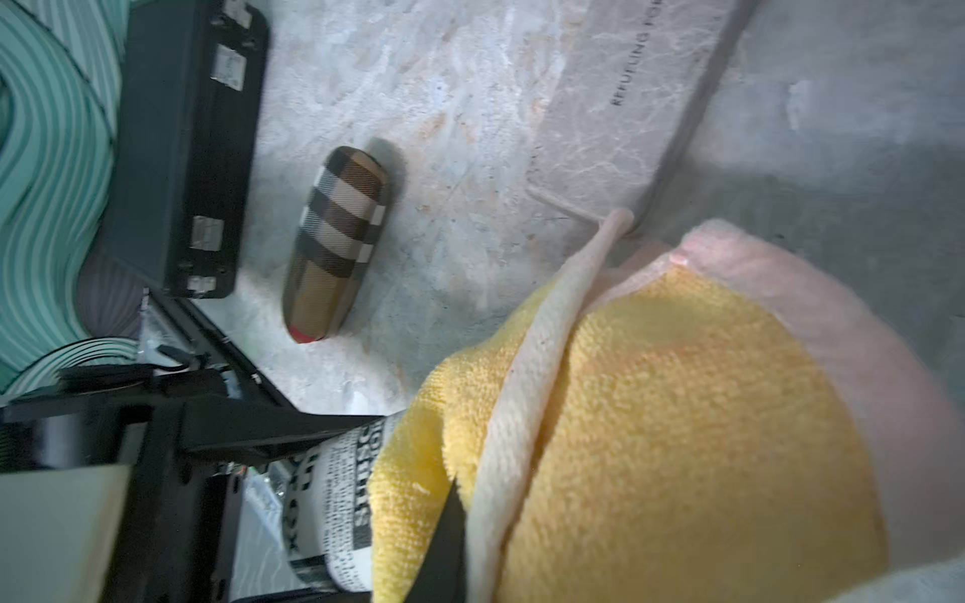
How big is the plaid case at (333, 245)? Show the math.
True size ≈ 15.8 cm
Edge pixels: (300, 343), (365, 153)
Apparent size = √((365 − 300)² + (343 − 153)²) = 201 px
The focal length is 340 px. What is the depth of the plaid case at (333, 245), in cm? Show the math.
Depth = focal length × true size ÷ apparent size = 340 × 15.8 ÷ 201 = 26.7 cm
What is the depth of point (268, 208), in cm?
37.6
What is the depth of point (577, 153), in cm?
17.1
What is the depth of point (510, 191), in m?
0.229
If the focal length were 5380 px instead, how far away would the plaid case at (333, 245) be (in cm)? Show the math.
Depth = focal length × true size ÷ apparent size = 5380 × 15.8 ÷ 201 = 422.9 cm
